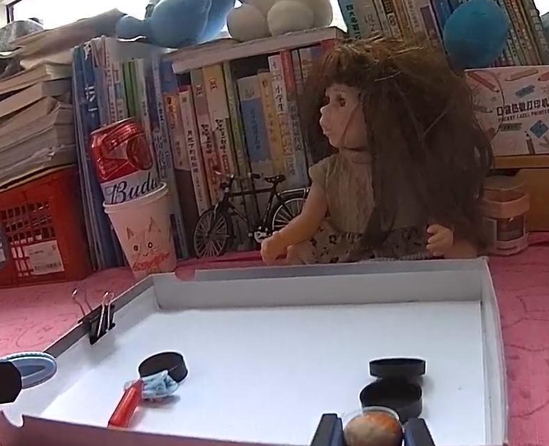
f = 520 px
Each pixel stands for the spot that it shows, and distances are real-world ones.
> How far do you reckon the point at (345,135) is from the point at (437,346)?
22.4 centimeters
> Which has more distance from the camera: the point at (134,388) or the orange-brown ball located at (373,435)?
the point at (134,388)
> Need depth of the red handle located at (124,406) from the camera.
29.0 centimeters
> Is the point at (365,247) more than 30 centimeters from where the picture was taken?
yes
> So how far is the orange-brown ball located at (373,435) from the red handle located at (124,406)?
21.6 centimeters
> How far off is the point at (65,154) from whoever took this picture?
64.0 centimeters
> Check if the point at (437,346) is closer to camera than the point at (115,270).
yes
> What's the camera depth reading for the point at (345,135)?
46.8 centimeters
